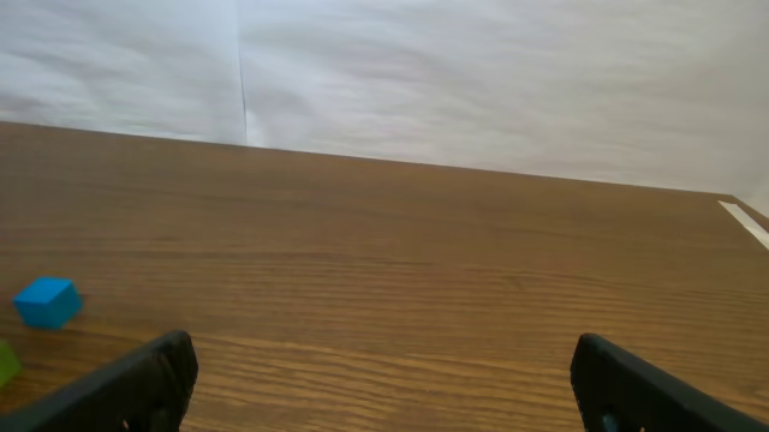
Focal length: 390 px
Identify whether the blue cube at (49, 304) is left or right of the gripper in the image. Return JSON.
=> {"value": "left"}
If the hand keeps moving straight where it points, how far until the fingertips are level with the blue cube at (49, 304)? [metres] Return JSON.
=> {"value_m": 0.149}
